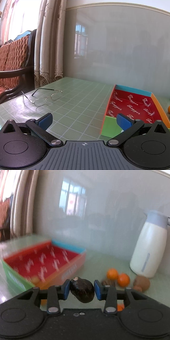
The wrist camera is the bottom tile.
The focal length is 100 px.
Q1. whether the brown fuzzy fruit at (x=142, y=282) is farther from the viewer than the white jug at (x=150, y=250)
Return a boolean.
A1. False

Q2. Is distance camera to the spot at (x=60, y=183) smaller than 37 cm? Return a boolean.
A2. False

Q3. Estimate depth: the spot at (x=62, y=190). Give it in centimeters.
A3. About 52.7 cm.

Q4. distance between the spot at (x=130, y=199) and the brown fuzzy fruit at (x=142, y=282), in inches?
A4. Just about 15.1 in.

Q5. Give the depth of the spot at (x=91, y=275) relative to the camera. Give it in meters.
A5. About 0.315 m.

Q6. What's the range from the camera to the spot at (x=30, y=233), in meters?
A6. It's 0.685 m away.

